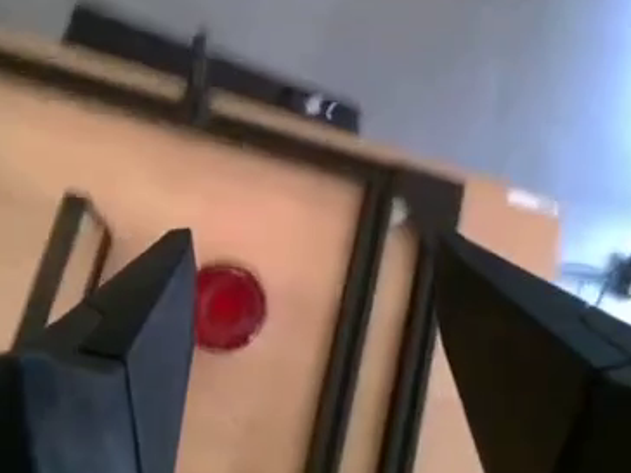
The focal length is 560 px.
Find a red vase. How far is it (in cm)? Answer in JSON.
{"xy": [227, 304], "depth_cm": 39.3}
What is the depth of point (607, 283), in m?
1.417
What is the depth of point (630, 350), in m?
0.065
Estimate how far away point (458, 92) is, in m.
1.451
